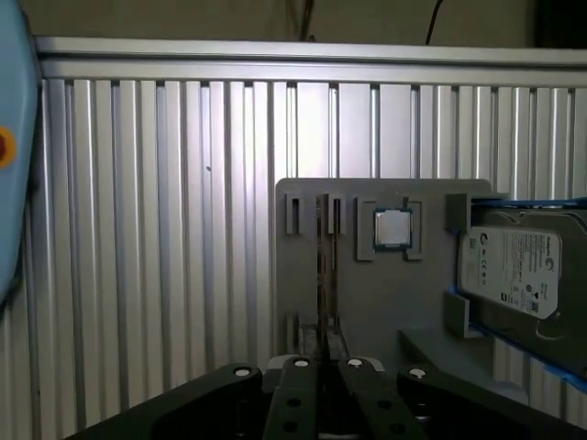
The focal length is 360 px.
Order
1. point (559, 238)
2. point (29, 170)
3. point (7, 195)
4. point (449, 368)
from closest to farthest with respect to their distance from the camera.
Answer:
point (559, 238) → point (449, 368) → point (7, 195) → point (29, 170)

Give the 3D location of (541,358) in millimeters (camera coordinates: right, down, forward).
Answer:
(165, 90, 239)

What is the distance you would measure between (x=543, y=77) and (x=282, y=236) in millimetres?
298

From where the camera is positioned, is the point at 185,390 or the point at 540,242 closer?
the point at 185,390

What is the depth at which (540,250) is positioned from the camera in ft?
0.78

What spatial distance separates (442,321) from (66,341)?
35.1 centimetres

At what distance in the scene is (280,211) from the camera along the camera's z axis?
32.7cm

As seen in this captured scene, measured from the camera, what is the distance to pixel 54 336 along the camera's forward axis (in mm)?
329

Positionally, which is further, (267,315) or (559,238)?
(267,315)

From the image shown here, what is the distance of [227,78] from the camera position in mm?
328

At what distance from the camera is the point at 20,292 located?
32.3 centimetres

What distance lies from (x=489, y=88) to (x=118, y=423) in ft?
1.28

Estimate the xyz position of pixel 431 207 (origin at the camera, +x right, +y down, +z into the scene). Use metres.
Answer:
(0.128, -0.016, 0.338)

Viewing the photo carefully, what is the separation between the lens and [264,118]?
1.091 ft

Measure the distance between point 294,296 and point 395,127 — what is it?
184mm

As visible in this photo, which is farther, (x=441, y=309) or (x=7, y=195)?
(x=441, y=309)

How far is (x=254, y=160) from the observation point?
1.094 ft

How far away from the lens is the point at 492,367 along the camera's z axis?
0.36 meters

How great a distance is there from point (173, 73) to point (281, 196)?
147mm

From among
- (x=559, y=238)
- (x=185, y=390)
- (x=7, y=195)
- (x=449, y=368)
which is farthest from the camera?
(x=7, y=195)

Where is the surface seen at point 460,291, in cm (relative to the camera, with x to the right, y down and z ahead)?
(15.3, 6.1, 33.0)

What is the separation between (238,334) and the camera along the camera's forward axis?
13.34 inches

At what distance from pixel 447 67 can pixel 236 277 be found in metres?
0.28
